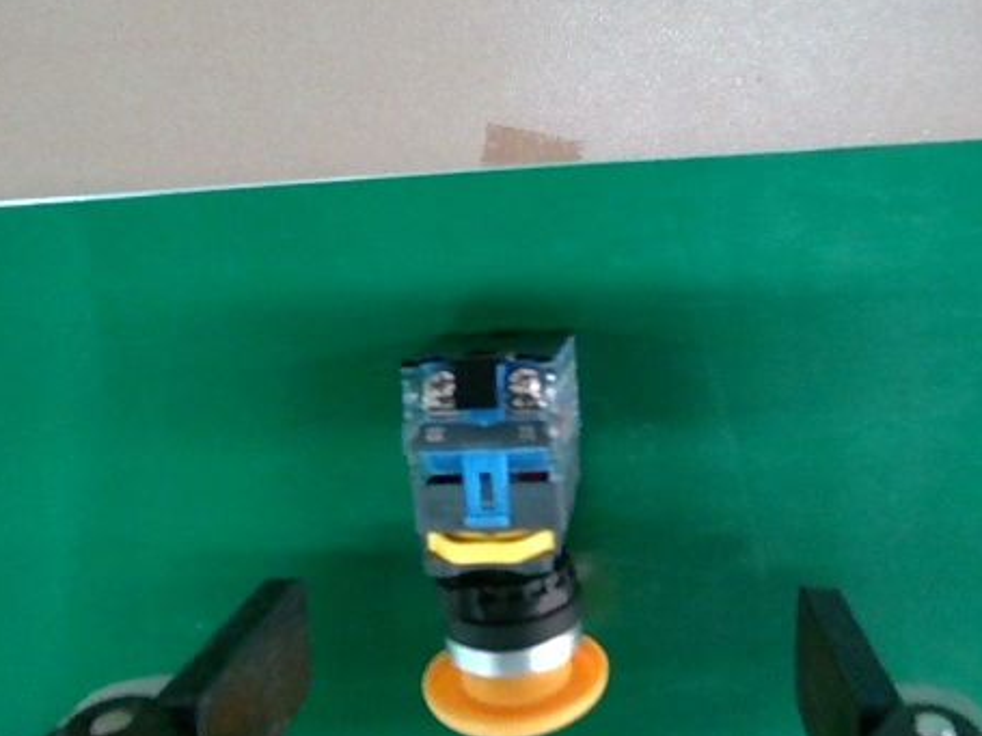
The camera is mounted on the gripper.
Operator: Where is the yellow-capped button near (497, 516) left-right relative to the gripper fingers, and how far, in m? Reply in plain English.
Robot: The horizontal offset in the image from the tool tip to the yellow-capped button near (497, 516) is 0.01m left.
